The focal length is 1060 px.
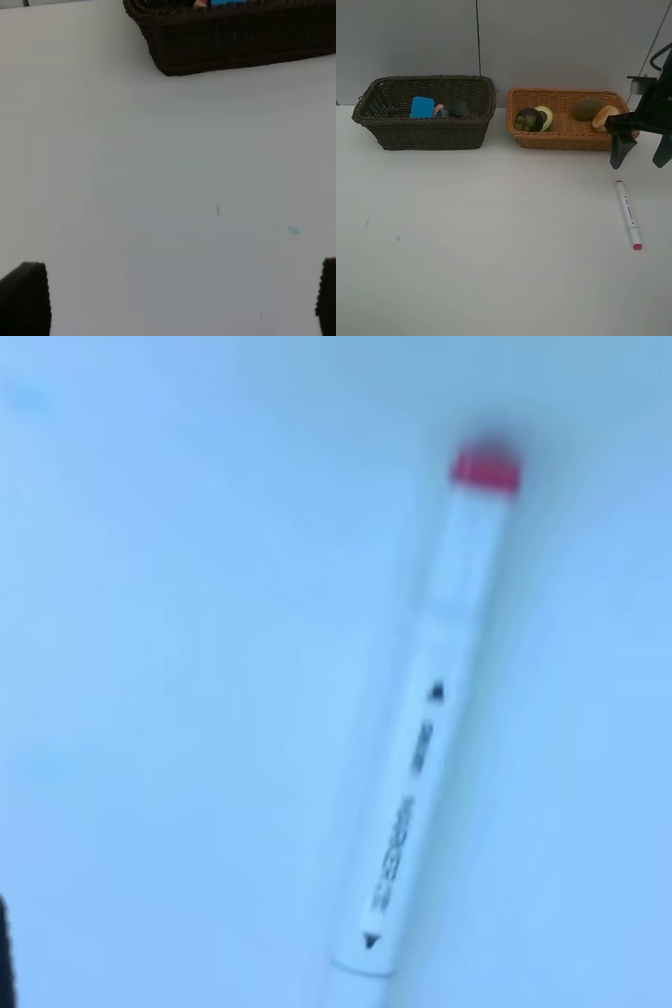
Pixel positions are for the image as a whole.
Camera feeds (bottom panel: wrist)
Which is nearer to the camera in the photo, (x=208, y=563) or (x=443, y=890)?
(x=208, y=563)

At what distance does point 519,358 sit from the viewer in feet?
0.69

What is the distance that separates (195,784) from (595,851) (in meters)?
0.10

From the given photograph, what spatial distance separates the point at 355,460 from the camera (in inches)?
8.68

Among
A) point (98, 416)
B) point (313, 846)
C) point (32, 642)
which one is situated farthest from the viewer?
point (313, 846)

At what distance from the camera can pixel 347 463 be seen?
221 millimetres

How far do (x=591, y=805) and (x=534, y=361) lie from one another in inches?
4.06

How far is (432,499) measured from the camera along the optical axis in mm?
223

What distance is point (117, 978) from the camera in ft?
0.92

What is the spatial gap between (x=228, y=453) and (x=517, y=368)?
0.06m

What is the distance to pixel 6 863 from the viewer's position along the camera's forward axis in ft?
0.87

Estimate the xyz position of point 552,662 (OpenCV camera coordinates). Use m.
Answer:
(0.048, -0.002, 0.237)

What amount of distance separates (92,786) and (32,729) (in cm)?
2.0

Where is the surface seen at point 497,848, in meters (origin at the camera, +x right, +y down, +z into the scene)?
(0.039, 0.042, 0.258)

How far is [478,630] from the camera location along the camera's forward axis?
8.82 inches

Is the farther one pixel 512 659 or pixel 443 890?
pixel 443 890

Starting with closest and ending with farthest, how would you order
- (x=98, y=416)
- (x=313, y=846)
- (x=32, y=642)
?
(x=98, y=416)
(x=32, y=642)
(x=313, y=846)

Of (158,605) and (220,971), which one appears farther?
(220,971)

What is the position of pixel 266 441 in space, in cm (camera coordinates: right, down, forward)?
(-1.4, -4.7, 21.9)

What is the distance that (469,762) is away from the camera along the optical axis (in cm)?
24.8

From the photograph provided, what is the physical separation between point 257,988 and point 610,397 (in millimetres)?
170

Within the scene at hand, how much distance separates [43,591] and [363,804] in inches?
3.48

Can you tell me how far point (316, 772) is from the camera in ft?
0.82
